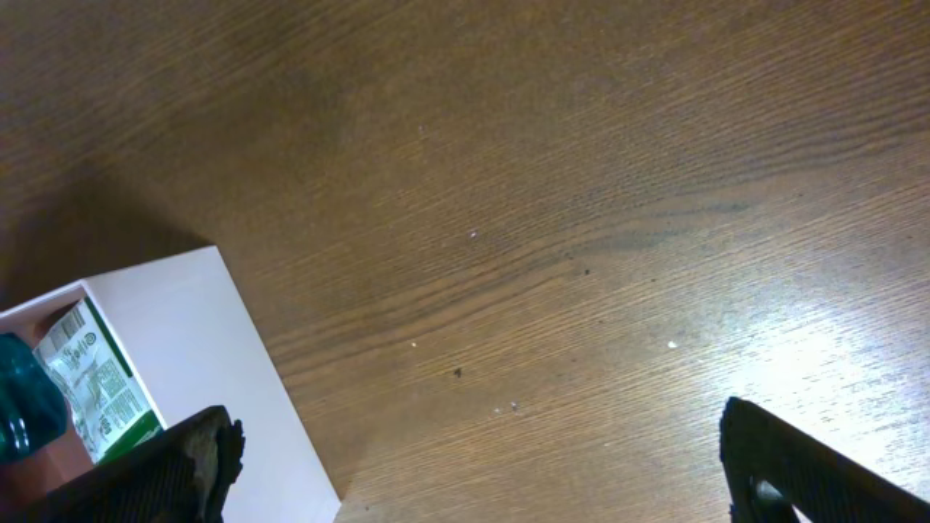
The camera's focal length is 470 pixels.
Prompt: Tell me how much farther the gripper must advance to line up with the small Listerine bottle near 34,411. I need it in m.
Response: 0.156 m

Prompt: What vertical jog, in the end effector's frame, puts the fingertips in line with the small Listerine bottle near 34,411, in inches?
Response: Down: 5.5 in

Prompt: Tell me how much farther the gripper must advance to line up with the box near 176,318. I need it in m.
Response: 0.127 m

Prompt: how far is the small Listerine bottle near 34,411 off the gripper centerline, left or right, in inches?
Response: Left: 10.7 in

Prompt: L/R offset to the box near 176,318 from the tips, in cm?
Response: Left: 14.2 cm

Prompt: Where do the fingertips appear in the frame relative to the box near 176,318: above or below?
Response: Below

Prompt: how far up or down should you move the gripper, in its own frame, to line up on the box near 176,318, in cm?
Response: Down: 5.2 cm

